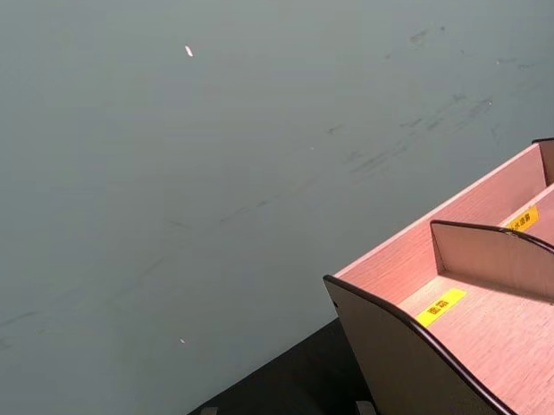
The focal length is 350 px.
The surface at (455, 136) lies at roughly forty-seven centimetres from the camera.
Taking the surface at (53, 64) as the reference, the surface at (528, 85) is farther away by eighteen centimetres.
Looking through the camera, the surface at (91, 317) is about thirty-seven centimetres away.
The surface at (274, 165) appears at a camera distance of forty centimetres.
